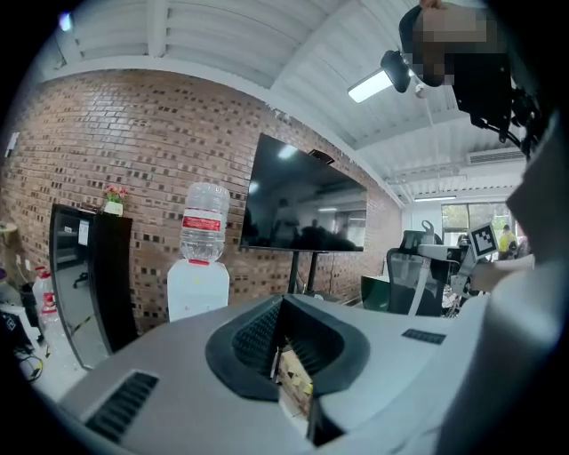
1. Compared with point (241, 148), is point (361, 283) closer to the camera?
Nope
2. Estimate how far from the lens point (244, 278) is.
~1102 mm
3. How far apart are point (382, 174) and point (228, 218) in real space, point to point?
~3966 mm
4. Is the camera more than 500 mm away from point (272, 120)?
Yep
5. Which object, point (192, 165) or point (382, 174), has more distance to the camera?
Point (382, 174)
